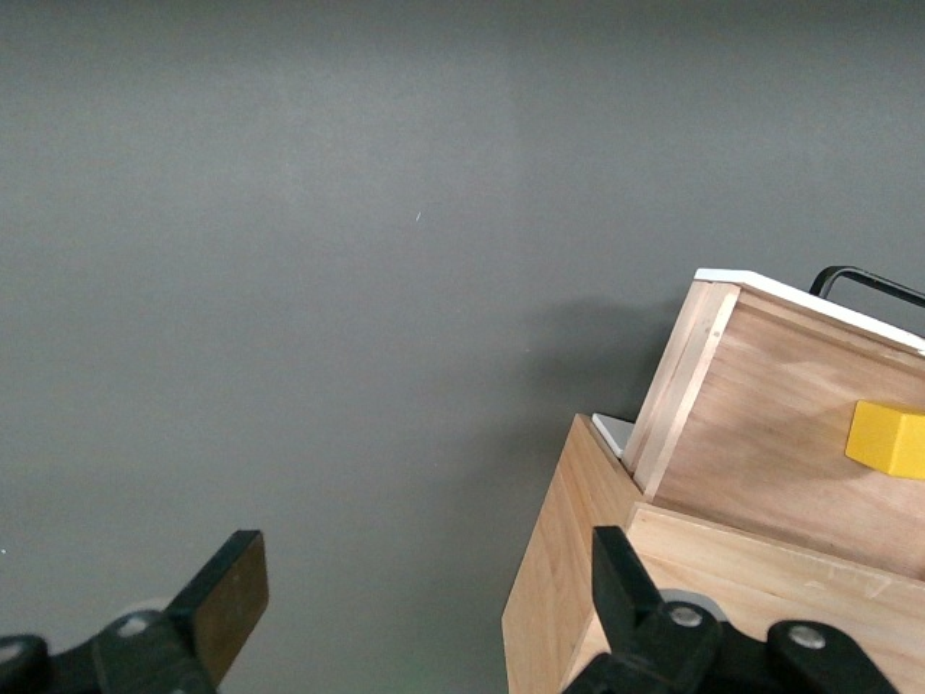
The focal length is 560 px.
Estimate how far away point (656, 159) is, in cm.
52.6
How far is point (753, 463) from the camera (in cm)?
46.3
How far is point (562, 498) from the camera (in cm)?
53.4
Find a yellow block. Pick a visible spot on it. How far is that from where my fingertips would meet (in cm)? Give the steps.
Where the fingertips would meet: at (431, 565), depth ≈ 16.4 cm
Yellow block: at (888, 433), depth ≈ 42.4 cm
Forward = object depth - fingertip depth = 42.4 - 16.4 = 26.0 cm
Right of the fingertips ≈ 33.2 cm
Down from the fingertips ≈ -0.1 cm
Straight-line distance = √(forward² + right² + down²) = √(26.0² + 33.2² + (-0.1)²) = 42.2 cm
